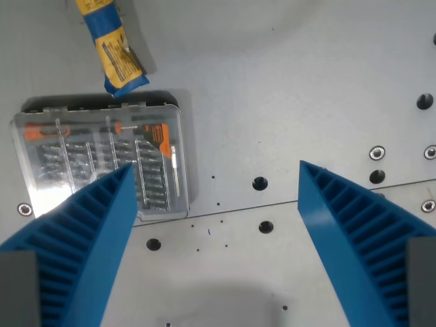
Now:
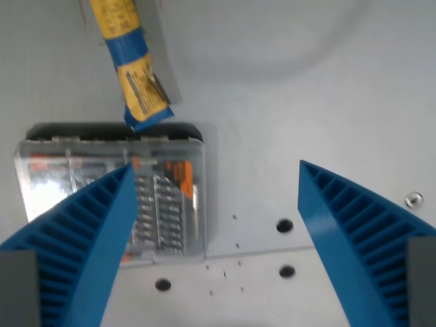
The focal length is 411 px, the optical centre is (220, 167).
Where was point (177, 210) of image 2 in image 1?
[159, 170]
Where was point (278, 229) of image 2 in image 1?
[254, 187]
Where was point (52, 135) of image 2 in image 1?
[44, 107]
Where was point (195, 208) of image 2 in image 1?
[175, 167]
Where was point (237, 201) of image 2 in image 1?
[214, 162]
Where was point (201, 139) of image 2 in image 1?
[176, 105]
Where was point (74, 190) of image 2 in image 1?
[65, 156]
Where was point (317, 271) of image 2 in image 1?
[294, 226]
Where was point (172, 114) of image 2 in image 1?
[148, 82]
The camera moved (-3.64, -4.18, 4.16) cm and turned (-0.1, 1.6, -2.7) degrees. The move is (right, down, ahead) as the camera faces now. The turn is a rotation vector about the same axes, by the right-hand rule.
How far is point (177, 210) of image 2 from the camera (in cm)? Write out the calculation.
Match in image 1: (159, 170)
Lens distortion: small
Corrected for the turn = (159, 170) rotated by (0.1, -1.6, 2.7) degrees = (147, 166)
Shift in y = 166 - 210 = -44 px
Pixels from centre = 166 - 167 = -1 px
Depth = (focal length * move down - pixels from centre * move ahead) / shift = (411 * (-4.18) - (-1) * 4.16) / (-44) = (-1717.98 - (-4.16)) / (-44) = -1713.82 / (-44) = 39.0 cm
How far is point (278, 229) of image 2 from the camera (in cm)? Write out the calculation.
Match in image 1: (254, 187)
Lens distortion: small
Corrected for the turn = (254, 187) rotated by (0.1, -1.6, 2.7) degrees = (242, 188)
Shift in y = 188 - 229 = -41 px
Pixels from centre = 188 - 167 = 21 px
Depth = (focal length * move down - pixels from centre * move ahead) / shift = (411 * (-4.18) - 21 * 4.16) / (-41) = (-1717.98 - 87.36) / (-41) = -1805.34 / (-41) = 44.0 cm
